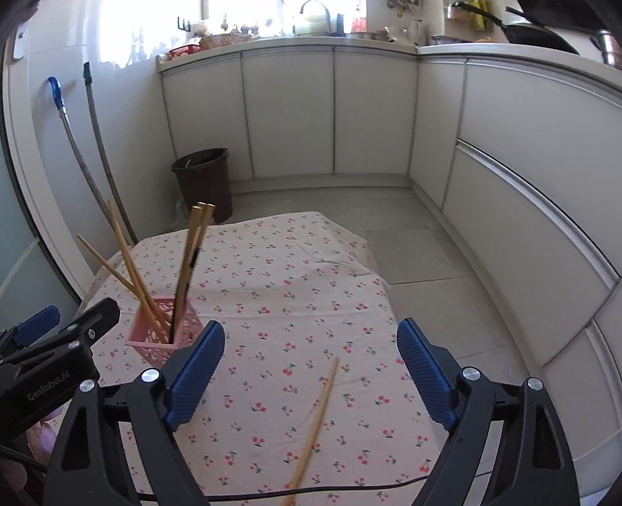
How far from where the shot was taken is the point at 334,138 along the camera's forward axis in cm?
111.3

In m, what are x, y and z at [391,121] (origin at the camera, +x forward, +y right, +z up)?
(1.054, 0.392, 0.638)

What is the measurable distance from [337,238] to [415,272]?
16.23 inches

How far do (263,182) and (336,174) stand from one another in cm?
38.2

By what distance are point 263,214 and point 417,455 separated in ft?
3.522

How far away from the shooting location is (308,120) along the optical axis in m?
1.047

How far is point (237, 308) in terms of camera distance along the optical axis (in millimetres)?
385

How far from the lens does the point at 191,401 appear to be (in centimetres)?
7.1

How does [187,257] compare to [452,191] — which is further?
[452,191]

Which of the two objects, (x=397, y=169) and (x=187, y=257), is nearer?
(x=187, y=257)

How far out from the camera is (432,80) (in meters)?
0.789

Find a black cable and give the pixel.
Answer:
[315,489]

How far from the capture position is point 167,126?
969 mm

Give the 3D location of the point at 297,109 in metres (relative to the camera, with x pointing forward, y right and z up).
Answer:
(1.009, -0.059, 0.656)

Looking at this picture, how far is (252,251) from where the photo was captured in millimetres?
489

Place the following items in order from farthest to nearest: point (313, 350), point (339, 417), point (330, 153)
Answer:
point (330, 153) → point (313, 350) → point (339, 417)

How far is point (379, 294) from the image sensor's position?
405 mm

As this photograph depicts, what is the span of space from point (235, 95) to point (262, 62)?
0.197 meters

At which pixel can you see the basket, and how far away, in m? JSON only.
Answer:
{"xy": [165, 335], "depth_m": 0.269}
